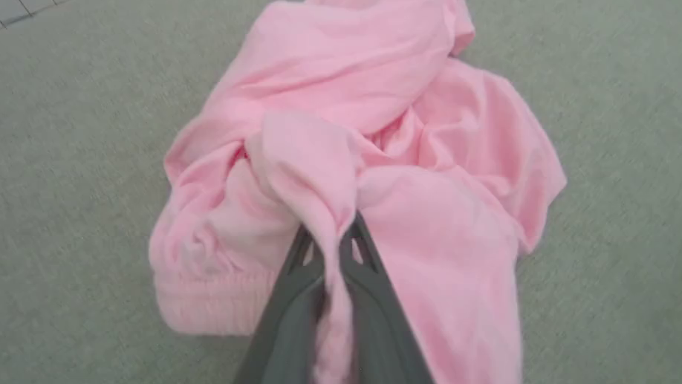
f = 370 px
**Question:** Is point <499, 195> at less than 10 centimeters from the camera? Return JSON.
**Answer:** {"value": false}

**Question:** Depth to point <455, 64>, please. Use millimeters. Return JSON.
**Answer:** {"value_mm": 222}

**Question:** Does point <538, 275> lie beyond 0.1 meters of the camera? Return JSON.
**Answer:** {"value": true}

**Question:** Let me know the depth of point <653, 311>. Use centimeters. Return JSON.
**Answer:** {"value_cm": 20.6}

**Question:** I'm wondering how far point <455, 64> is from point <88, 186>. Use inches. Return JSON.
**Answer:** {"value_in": 8.6}

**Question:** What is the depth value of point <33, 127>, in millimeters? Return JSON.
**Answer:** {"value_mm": 195}

